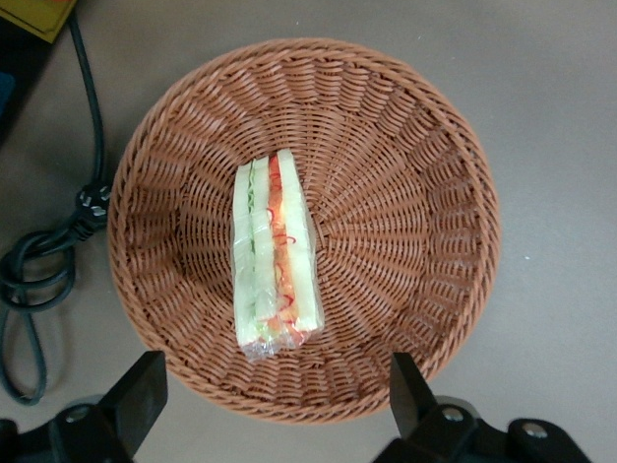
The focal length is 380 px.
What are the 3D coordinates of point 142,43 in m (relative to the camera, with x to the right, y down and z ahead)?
(-0.140, -0.158, 0.321)

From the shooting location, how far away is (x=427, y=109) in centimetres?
27.5

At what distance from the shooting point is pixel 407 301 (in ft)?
1.088

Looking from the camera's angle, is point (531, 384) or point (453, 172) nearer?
point (453, 172)

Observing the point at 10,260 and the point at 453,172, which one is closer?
the point at 453,172

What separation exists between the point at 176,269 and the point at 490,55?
32.2 cm

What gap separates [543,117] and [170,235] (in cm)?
33.5

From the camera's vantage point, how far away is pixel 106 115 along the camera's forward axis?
1.076 ft

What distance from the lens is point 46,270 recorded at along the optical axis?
1.121ft

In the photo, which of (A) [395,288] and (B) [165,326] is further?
(A) [395,288]

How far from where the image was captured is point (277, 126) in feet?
1.034

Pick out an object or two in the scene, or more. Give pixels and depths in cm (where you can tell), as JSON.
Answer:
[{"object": "coiled black cable", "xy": [31, 270]}, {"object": "basket", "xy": [405, 220], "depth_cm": 31.8}]

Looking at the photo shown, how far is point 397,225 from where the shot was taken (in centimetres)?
31.7

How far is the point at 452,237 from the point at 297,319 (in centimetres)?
15.4

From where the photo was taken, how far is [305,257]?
0.242m

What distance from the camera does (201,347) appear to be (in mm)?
316

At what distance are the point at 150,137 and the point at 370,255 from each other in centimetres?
19.2

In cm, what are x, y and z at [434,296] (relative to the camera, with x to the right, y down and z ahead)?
(10.4, 5.3, 31.4)
